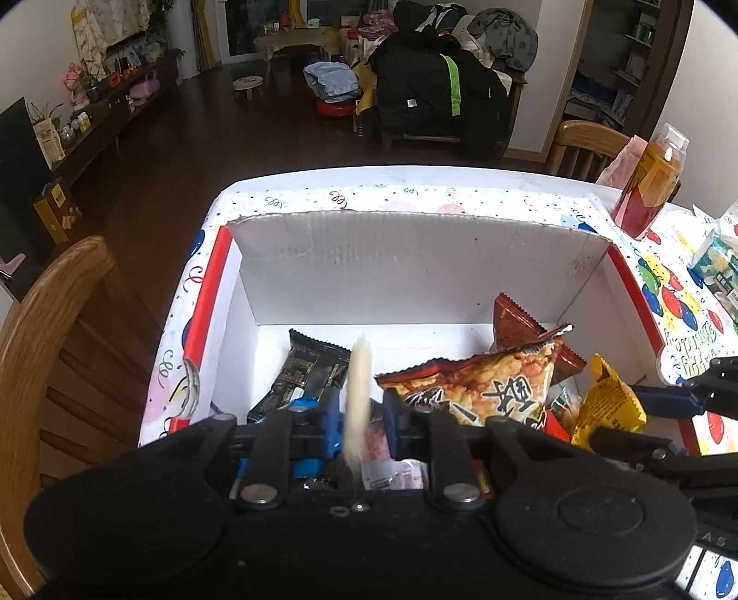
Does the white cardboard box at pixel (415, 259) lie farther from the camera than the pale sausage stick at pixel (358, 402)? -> Yes
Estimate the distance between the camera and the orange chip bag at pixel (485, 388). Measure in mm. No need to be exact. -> 148
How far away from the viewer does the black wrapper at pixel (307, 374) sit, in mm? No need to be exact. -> 224
